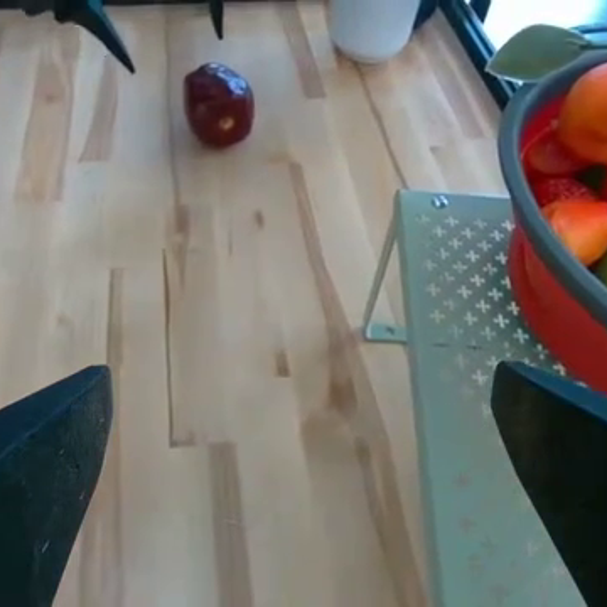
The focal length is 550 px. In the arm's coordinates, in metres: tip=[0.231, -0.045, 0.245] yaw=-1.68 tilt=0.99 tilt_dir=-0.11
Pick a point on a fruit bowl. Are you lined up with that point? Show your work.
Fruit bowl: pixel (606, 361)
Spot straight below the gripper: (283, 595)
Offset right in the picture: about 0.123 m
Offset up in the picture: about 0.058 m
Picture right, in the arm's axes = (cos(yaw), sin(yaw)) = (cos(-1.68), sin(-1.68)) = (-0.109, -0.994)
Picture up, in the arm's axes = (-sin(yaw), cos(yaw)) = (0.994, -0.109)
Move = offset right * picture right + offset up * picture up = 0.123 * (-0.109, -0.994) + 0.058 * (0.994, -0.109) = (0.044, -0.129) m
Target = tip + move = (0.231, -0.045) + (0.044, -0.129) = (0.275, -0.174) m
Distance to move = sqrt(0.044^2 + (-0.129)^2) = 0.136 m
Lined up (within 0.02 m)? 0.136 >= 0.02, so no
